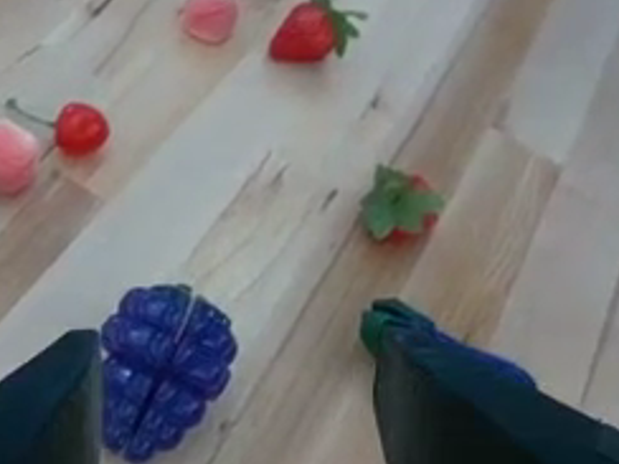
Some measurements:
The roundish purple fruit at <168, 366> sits 28.3 centimeters from the camera.
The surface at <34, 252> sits 33.5 centimeters from the camera.
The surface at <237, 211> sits 38.3 centimeters from the camera.
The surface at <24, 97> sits 38.3 centimeters from the camera.
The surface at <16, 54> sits 39.7 centimeters from the camera.
